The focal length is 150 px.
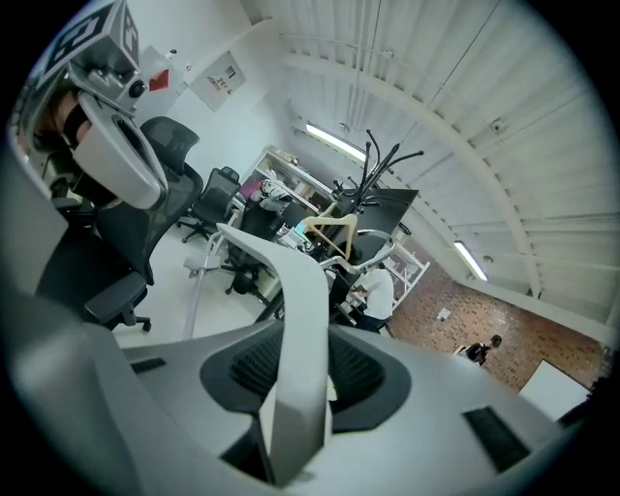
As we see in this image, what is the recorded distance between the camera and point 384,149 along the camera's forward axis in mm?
2048

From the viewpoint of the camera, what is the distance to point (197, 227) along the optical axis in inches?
75.44

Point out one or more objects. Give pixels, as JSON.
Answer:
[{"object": "wooden hangers", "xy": [329, 224]}, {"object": "coat rack", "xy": [368, 170]}]

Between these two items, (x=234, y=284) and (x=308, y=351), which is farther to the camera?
(x=234, y=284)

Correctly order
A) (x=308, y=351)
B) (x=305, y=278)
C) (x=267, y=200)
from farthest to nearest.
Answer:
(x=267, y=200)
(x=305, y=278)
(x=308, y=351)

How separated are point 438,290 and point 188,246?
5.544 metres

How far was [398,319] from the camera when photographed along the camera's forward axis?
3864 millimetres

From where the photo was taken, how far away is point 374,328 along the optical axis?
4.898 ft

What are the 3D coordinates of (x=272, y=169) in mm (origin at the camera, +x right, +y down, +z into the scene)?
(-770, -1677, 2903)

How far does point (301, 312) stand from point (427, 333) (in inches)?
172.78

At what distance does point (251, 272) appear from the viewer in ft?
5.473

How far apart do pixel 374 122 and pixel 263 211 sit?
206.2 centimetres

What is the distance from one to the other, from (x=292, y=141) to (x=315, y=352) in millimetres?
4147

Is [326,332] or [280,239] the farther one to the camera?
[280,239]

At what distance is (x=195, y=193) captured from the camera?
464mm

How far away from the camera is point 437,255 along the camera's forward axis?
284.9 cm

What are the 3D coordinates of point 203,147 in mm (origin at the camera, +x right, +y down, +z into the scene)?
(-1362, -1293, 1458)

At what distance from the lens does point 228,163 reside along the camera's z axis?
207.5cm
